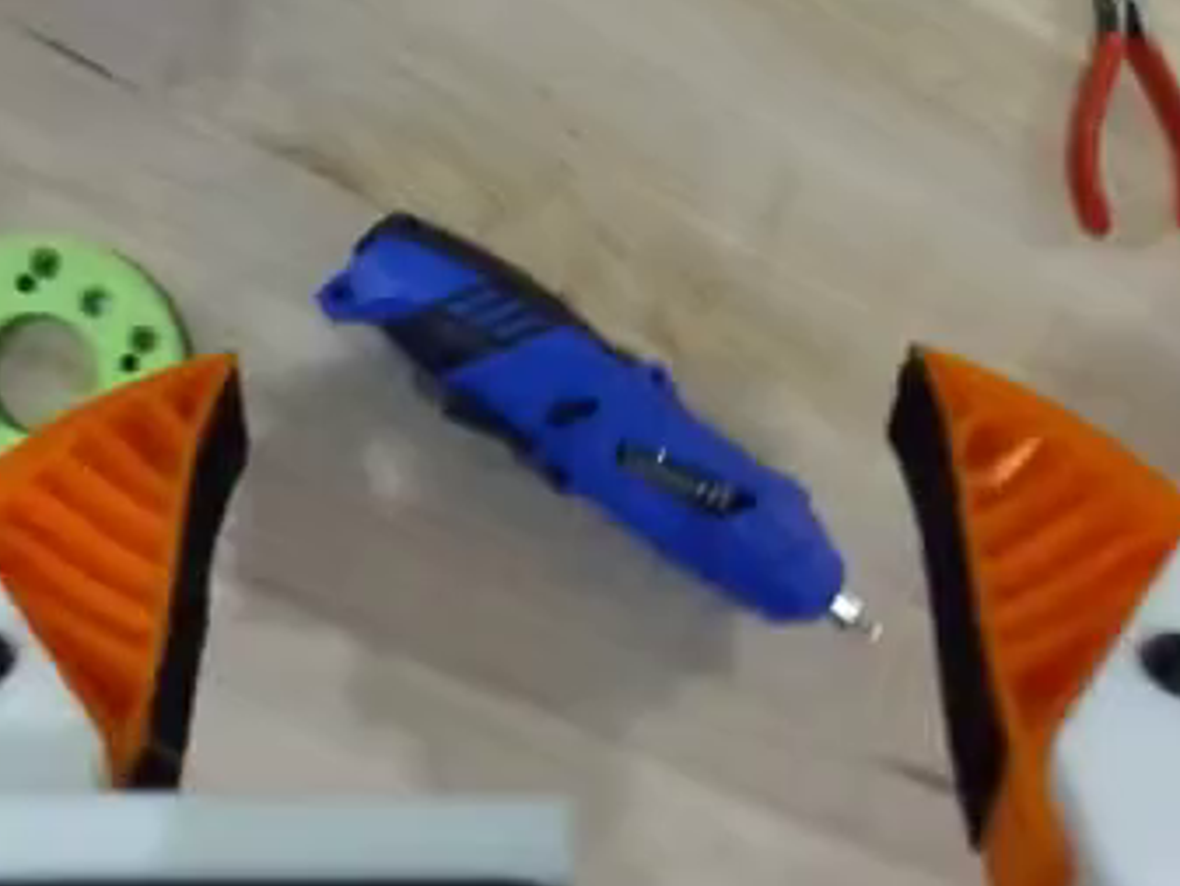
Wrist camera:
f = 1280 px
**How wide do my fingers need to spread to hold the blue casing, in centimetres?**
4.9 cm

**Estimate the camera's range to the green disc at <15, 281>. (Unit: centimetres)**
40.2 cm

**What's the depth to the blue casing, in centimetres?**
42.1 cm

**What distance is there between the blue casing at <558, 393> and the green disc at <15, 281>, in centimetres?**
17.5 cm

